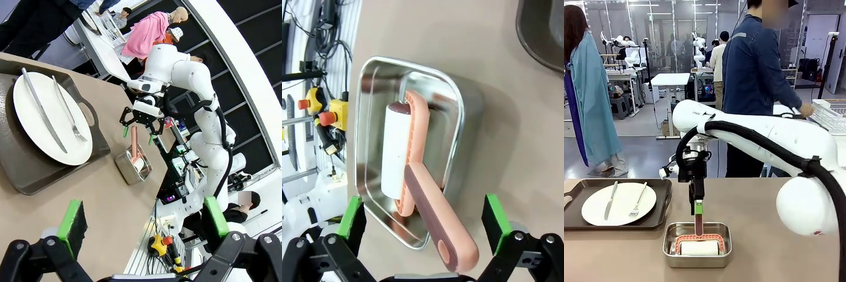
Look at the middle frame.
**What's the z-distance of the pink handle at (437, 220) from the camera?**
135 millimeters

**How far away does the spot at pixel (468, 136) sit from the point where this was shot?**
170 millimeters

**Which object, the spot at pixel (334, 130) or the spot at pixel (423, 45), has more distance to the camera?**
The spot at pixel (334, 130)

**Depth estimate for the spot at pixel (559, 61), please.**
118 millimeters

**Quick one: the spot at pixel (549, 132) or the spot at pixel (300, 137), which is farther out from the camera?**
The spot at pixel (300, 137)

